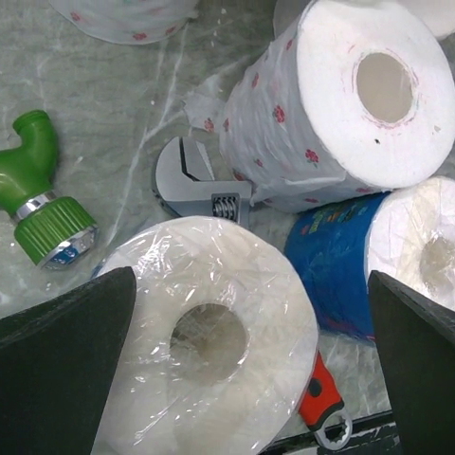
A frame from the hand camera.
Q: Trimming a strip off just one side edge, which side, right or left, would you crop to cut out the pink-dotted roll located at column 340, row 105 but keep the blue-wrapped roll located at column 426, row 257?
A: left
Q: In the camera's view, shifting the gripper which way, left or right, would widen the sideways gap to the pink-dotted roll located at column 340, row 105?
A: left
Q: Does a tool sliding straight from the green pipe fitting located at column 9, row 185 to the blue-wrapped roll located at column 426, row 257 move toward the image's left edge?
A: no
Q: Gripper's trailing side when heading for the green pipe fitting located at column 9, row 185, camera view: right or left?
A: right
